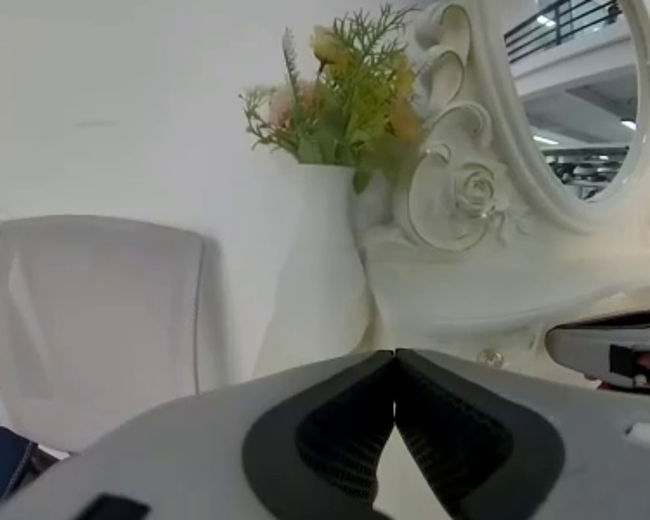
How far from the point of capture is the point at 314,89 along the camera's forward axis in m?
0.19

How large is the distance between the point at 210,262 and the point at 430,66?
36.8 centimetres

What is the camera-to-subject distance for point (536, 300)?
0.20m

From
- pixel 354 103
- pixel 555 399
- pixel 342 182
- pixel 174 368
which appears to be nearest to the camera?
pixel 555 399

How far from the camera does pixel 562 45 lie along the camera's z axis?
1569 millimetres

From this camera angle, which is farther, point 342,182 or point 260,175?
point 260,175

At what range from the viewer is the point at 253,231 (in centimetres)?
33.7

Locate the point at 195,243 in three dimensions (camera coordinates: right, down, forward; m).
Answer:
(-0.153, -0.016, 0.308)

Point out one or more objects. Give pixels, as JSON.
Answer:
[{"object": "small knob", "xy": [487, 359]}, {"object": "oval mirror", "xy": [591, 68]}]

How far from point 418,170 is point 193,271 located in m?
0.28

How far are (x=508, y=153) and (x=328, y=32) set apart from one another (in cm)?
25.0

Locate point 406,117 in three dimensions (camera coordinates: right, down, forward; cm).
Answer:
(7.0, -13.2, 20.8)

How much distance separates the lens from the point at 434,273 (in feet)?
1.01

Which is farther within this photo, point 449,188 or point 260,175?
point 260,175

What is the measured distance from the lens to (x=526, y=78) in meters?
2.20

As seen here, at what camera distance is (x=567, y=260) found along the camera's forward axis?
306 mm

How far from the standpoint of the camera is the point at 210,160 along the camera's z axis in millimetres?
312

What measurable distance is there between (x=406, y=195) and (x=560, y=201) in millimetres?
236
